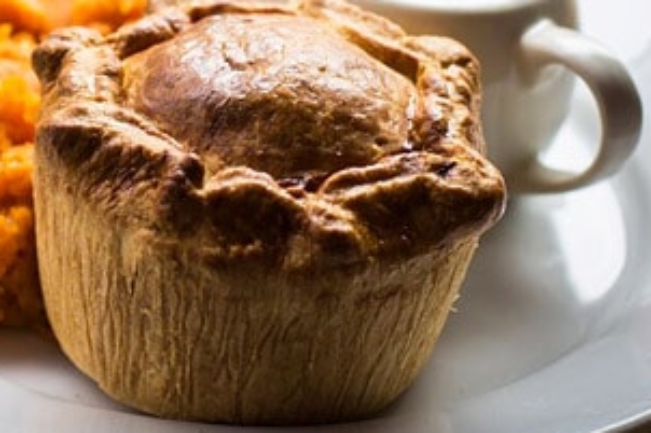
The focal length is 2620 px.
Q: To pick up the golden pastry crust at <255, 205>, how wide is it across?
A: Around 10.0 cm
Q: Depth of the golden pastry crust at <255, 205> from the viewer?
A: Around 54.7 cm
